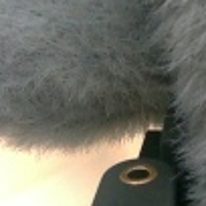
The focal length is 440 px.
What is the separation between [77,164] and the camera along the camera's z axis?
397mm

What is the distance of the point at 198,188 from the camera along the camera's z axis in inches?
2.99

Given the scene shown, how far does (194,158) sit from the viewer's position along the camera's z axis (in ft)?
0.254

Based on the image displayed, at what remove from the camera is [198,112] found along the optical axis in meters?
0.077

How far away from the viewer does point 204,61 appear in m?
0.076

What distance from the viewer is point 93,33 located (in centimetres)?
9.4

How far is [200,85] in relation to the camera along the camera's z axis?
77mm

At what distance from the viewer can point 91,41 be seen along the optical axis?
3.72 inches

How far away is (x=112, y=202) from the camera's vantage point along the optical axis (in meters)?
0.071
